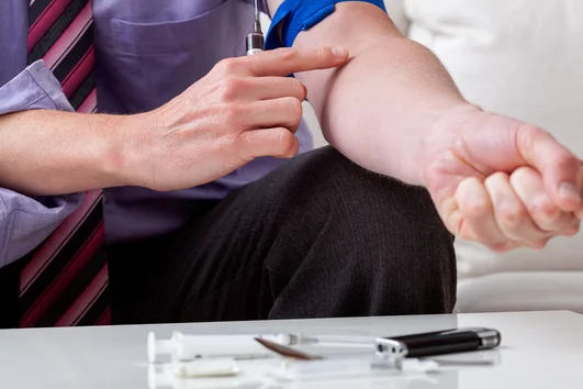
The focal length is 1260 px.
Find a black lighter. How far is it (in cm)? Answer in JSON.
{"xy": [438, 343], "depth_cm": 78.8}
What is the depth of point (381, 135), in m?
0.92
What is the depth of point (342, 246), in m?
1.01
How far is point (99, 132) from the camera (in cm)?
100.0
